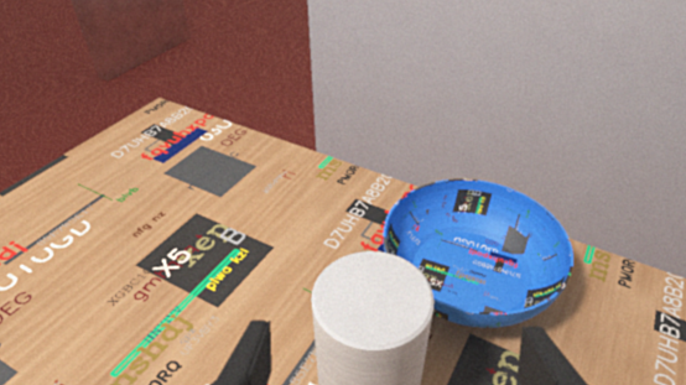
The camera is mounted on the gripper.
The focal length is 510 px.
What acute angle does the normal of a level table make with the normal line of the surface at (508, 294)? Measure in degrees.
0
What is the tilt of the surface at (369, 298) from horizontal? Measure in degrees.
0
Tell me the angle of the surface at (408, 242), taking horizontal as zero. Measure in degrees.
42
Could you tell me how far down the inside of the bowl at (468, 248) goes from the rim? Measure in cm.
3
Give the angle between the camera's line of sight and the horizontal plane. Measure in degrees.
41
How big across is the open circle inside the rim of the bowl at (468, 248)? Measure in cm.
11
